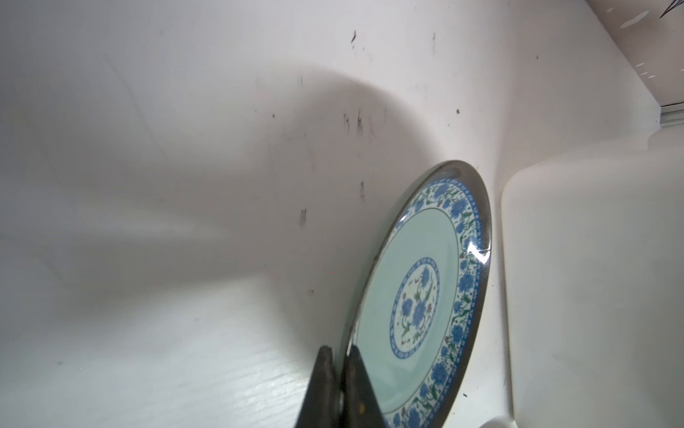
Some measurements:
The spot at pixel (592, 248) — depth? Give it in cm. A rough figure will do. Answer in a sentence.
From the lens, the spot at pixel (592, 248) is about 18cm away.
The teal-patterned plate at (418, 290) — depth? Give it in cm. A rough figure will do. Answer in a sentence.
From the lens, the teal-patterned plate at (418, 290) is about 14cm away.
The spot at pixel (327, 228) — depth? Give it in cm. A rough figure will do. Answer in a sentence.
From the lens, the spot at pixel (327, 228) is about 14cm away.
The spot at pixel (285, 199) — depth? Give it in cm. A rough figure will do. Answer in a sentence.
From the lens, the spot at pixel (285, 199) is about 12cm away.
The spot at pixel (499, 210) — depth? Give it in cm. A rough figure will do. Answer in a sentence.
From the lens, the spot at pixel (499, 210) is about 23cm away.
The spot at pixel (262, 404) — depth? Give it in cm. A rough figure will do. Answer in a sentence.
From the lens, the spot at pixel (262, 404) is about 12cm away.
